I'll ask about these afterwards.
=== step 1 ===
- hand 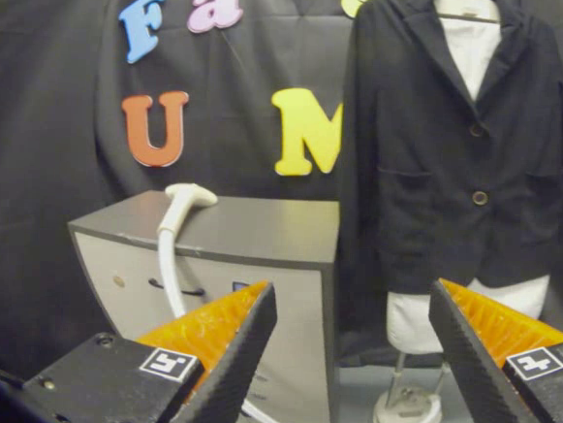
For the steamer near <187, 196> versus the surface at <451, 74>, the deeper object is the steamer near <187, 196>.
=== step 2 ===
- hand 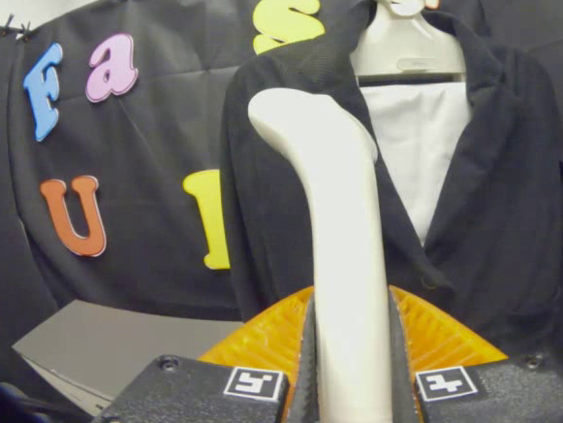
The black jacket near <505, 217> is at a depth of 11.1 inches.
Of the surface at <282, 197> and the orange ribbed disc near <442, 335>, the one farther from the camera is the surface at <282, 197>.
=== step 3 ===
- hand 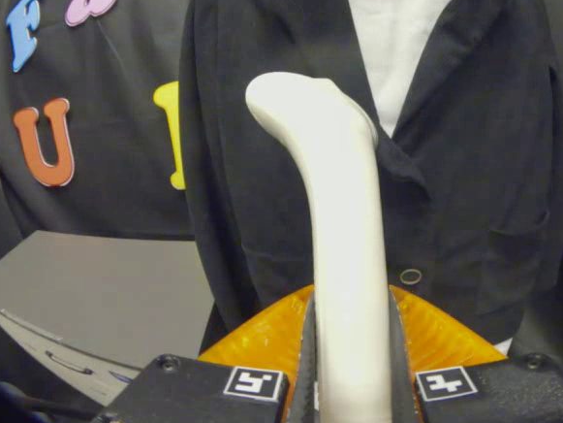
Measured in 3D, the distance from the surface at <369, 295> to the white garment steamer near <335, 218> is 1.4 inches.
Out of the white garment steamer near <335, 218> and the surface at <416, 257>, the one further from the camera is the surface at <416, 257>.
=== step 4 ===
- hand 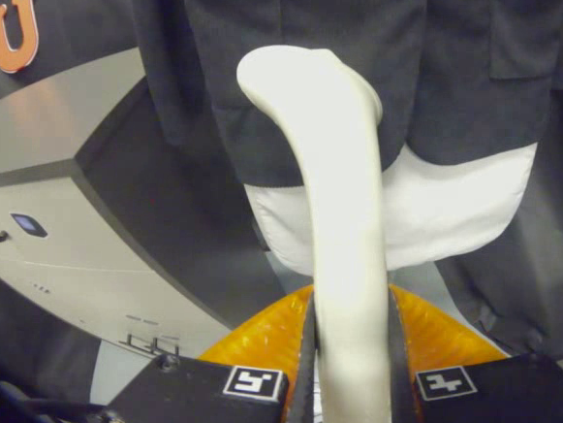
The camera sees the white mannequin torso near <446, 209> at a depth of 12.6 inches.
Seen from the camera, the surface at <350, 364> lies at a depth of 4.1 inches.
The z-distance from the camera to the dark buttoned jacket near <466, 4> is 6.4 inches.
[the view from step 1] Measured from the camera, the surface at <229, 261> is 18.5 inches away.
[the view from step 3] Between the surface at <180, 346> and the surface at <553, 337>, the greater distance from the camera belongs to the surface at <553, 337>.
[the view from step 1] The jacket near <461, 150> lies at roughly 17.8 inches from the camera.
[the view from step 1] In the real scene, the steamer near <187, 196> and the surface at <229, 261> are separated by 8.4 inches, point to point.
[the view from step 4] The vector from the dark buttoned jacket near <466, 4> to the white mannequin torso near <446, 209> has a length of 9.9 inches.
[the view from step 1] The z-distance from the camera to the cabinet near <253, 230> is 22.2 inches.
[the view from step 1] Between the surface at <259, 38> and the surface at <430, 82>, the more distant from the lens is the surface at <259, 38>.
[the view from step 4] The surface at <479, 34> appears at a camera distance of 7.1 inches.
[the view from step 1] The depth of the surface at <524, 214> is 17.5 inches.
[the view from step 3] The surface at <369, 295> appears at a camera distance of 4.3 inches.
